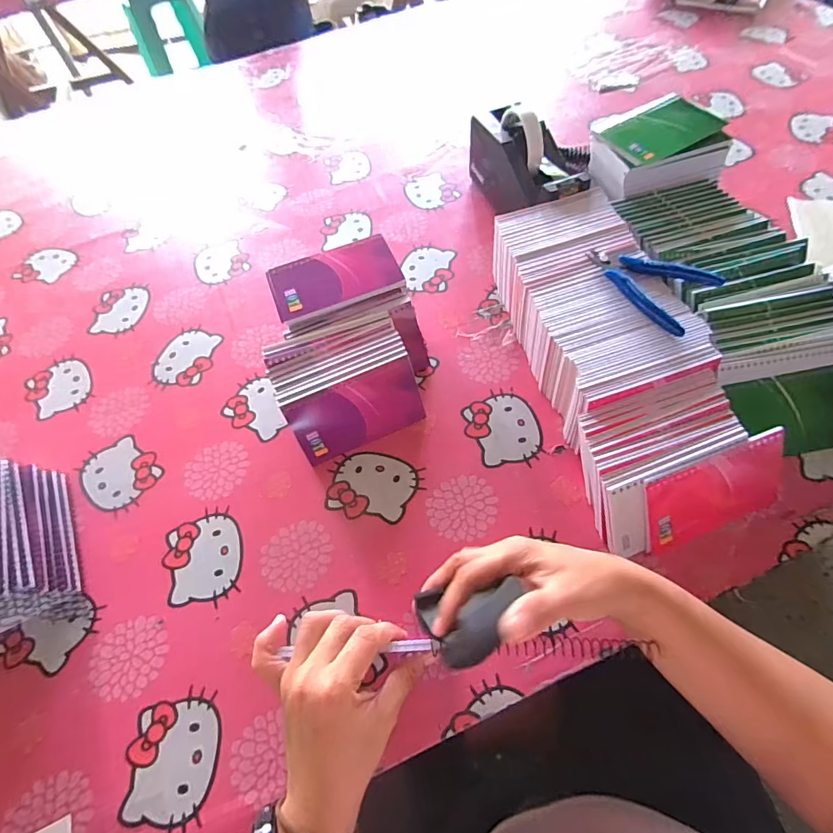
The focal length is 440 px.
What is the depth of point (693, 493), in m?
0.375
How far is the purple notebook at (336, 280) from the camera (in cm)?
46.6
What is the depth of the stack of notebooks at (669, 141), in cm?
53.2
